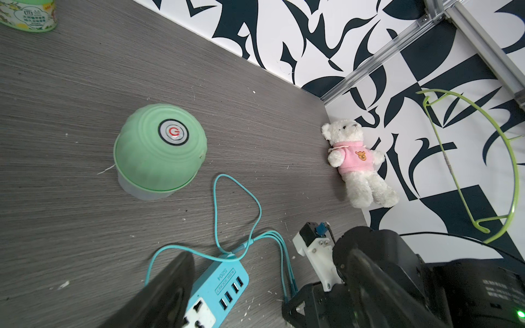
To get the tool pointing straight at the blue power strip at column 218, row 287, which way do I go and by how much? Move 64 millimetres to the left and 159 millimetres down to align with the blue power strip at column 218, row 287.
How far must the jaws travel forward to reach the level of the blue power strip at column 218, row 287? 79 millimetres or so.
